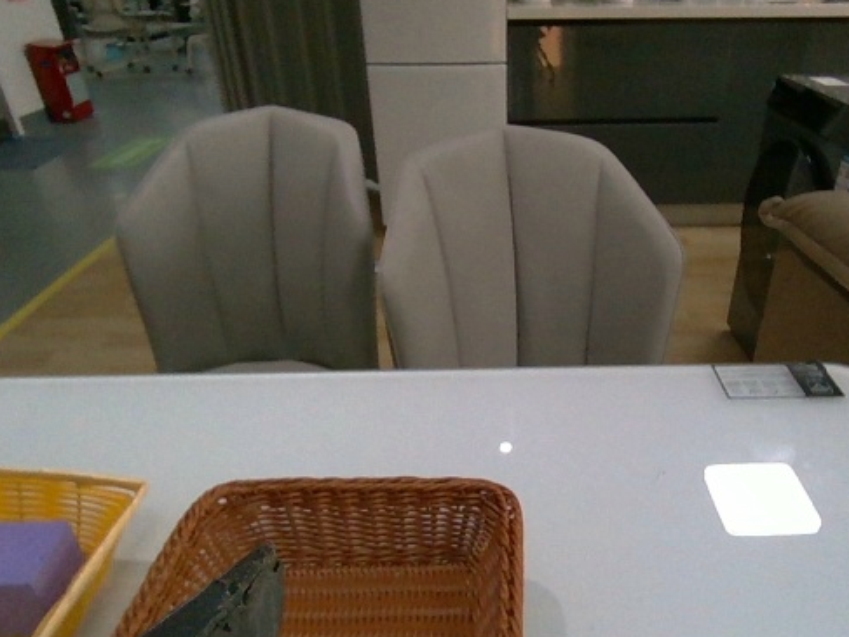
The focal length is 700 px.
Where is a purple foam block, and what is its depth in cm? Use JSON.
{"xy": [14, 568], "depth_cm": 47.6}
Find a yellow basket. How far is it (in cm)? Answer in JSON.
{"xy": [96, 503], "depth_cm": 56.3}
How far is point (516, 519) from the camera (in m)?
0.503
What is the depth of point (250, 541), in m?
0.544
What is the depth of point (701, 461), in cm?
70.5
